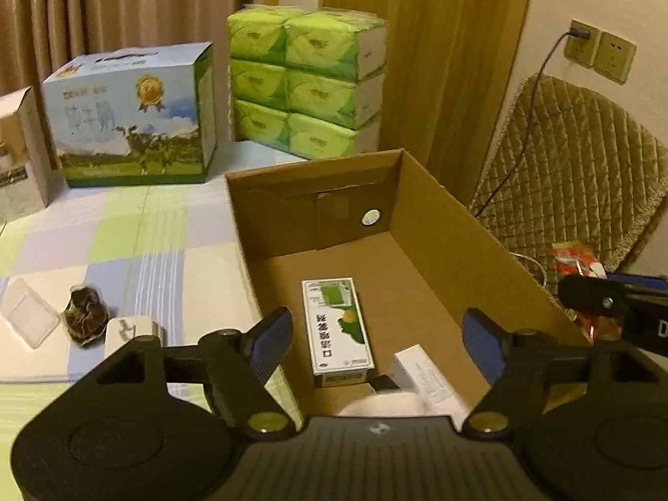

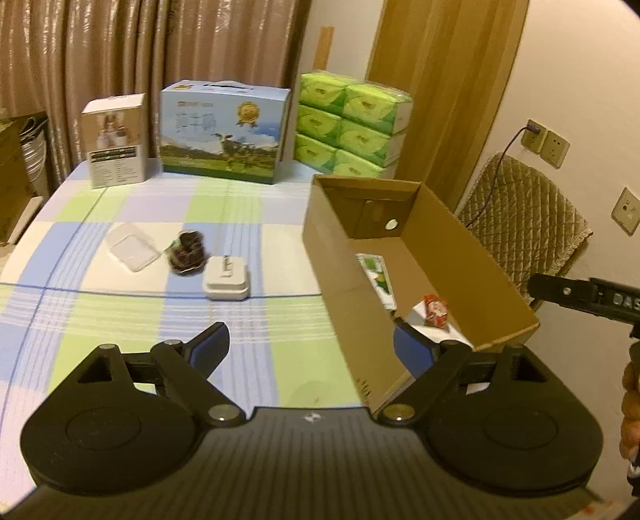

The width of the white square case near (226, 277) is 6.5 centimeters.
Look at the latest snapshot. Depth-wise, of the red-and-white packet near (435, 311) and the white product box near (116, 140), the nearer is the red-and-white packet.
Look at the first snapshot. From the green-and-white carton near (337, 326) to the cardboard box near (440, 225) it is 15.7 centimeters.
